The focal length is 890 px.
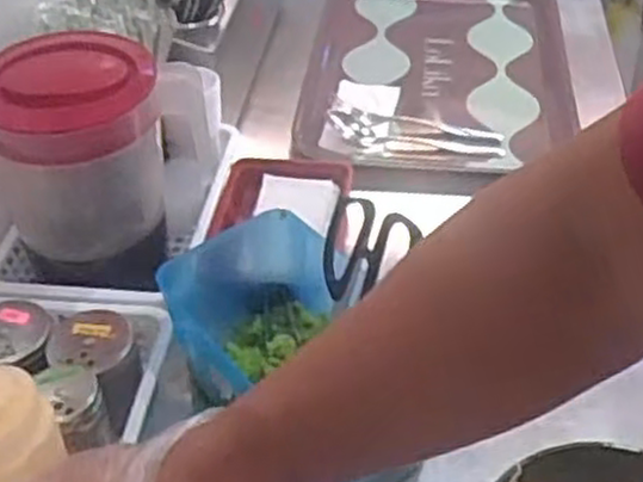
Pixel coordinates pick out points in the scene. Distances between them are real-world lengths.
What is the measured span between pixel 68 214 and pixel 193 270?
0.348 feet

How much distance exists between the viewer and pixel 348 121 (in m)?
0.94

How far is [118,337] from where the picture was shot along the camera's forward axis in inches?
27.07

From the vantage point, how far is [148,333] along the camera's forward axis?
723 mm

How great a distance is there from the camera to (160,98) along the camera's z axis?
688mm

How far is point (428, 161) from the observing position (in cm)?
93.4

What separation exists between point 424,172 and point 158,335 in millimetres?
344

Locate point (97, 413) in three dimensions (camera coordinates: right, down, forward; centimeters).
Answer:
(-15.3, 11.6, 64.4)

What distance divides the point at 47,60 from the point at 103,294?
19.2 cm

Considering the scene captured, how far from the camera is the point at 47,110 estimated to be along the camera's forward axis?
656mm

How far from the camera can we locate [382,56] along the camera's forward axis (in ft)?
3.63

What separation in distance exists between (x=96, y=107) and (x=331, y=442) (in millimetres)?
351

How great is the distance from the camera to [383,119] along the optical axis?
98.0 cm

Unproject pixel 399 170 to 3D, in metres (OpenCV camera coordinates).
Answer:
(0.082, -0.076, 0.922)

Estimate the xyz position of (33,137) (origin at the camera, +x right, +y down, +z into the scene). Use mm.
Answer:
(-206, -76, 649)

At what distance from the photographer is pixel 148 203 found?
2.715ft

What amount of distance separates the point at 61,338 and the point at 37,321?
2.2 cm
